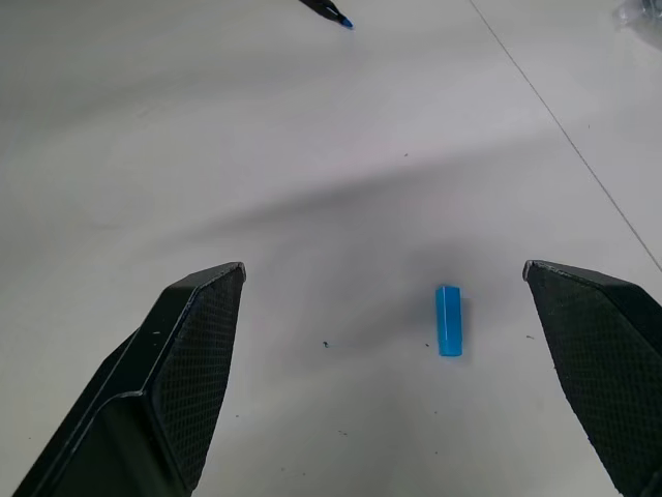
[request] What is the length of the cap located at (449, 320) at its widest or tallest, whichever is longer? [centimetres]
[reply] About 3.5 centimetres
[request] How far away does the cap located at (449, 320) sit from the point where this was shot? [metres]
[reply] About 0.193 metres
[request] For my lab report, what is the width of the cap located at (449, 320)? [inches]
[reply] About 0.5 inches
